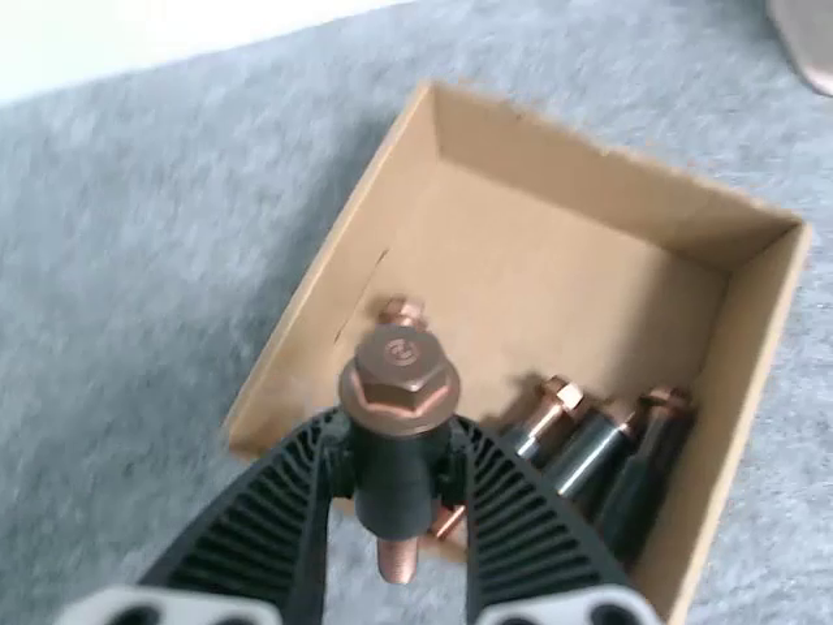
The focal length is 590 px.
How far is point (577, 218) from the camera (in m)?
0.268
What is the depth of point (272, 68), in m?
0.305
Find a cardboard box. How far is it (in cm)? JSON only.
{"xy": [603, 267], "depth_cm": 25.9}
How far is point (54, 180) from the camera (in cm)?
29.1
